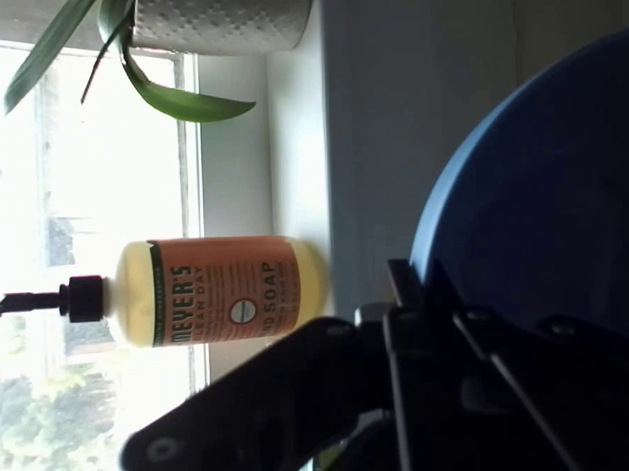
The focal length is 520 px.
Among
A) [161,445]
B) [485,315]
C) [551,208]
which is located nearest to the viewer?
[161,445]

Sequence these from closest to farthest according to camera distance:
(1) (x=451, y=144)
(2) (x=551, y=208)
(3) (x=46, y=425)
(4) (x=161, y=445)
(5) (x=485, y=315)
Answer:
(4) (x=161, y=445), (5) (x=485, y=315), (2) (x=551, y=208), (1) (x=451, y=144), (3) (x=46, y=425)

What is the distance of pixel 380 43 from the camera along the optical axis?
331 millimetres

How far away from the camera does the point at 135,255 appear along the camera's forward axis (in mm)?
285

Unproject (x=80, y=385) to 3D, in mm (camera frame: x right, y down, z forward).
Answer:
(-202, 129, 448)

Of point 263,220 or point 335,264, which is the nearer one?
point 335,264

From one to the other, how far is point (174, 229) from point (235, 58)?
156mm

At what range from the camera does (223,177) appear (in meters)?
0.389

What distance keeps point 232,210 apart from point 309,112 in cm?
10.4

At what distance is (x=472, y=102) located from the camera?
365 mm

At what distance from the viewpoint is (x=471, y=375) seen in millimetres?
111

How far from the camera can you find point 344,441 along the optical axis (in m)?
0.119

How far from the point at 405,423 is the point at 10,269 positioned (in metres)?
0.427

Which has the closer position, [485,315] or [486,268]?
[485,315]

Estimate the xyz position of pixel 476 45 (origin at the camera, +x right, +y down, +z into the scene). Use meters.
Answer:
(0.117, -0.137, 0.369)

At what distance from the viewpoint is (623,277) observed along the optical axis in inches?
7.23

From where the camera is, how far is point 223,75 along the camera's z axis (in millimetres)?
384

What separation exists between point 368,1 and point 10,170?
304 mm

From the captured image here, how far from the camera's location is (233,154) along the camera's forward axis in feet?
1.285

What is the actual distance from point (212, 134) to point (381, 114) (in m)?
0.132

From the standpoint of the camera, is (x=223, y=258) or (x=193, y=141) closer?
(x=223, y=258)

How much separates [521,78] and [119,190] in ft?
1.090

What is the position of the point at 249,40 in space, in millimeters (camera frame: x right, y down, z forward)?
(-41, -121, 321)
